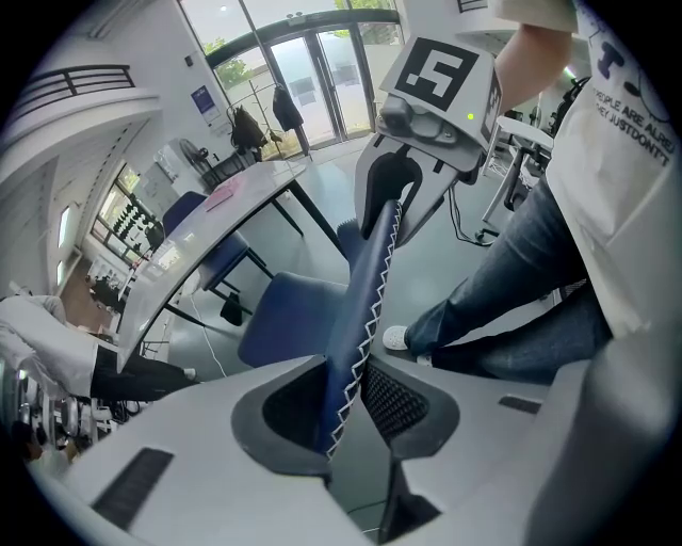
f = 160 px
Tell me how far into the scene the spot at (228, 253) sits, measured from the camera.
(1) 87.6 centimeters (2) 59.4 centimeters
(1)
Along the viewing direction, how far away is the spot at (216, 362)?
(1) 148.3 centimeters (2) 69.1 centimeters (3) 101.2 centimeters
(3)
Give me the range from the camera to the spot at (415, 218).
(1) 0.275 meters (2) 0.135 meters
(2)
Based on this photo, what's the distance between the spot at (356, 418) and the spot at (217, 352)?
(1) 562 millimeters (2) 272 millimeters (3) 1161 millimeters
(3)
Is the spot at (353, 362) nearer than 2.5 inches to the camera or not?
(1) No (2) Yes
(1)
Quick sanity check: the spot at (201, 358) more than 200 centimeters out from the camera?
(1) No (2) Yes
(1)
